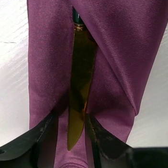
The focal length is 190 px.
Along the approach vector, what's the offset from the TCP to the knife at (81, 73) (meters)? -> ~0.021 m
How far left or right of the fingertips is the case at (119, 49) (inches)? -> 1.3 in right
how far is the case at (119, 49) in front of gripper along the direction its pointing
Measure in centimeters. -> ~1.6 cm
